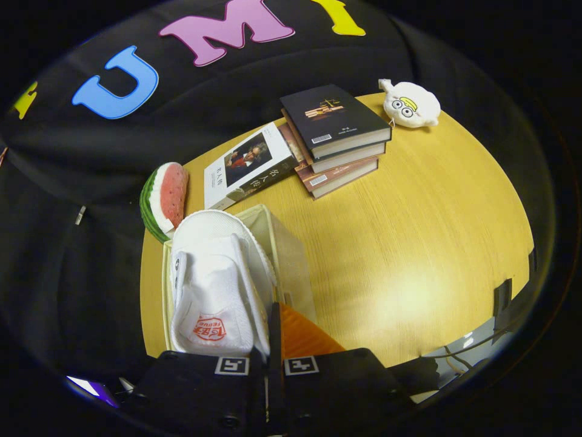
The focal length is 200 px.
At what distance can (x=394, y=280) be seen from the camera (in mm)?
299

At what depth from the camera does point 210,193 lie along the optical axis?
0.483 m

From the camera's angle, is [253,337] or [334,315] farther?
[334,315]

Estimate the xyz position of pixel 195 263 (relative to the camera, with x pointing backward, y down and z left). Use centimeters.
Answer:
(-14.3, 4.1, 7.6)

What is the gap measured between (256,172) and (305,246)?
0.206m

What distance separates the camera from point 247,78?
1.601 feet

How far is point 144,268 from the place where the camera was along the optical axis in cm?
56.4

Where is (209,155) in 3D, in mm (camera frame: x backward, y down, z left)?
(-646, -266, 288)

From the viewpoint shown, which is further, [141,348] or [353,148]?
[141,348]

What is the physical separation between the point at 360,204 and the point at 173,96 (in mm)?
684

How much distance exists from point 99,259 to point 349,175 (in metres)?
1.111

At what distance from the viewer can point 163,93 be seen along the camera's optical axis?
1.396 ft

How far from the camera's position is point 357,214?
1.223 ft

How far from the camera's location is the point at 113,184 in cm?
63.5

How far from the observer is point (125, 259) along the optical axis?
0.732 m

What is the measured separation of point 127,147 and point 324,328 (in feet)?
3.024

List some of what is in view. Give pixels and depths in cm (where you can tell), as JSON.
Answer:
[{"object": "cloth wall", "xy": [55, 243]}, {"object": "white shoe", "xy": [216, 285]}, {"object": "wooden table", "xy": [419, 243], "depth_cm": 30.7}]

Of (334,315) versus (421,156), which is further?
(421,156)
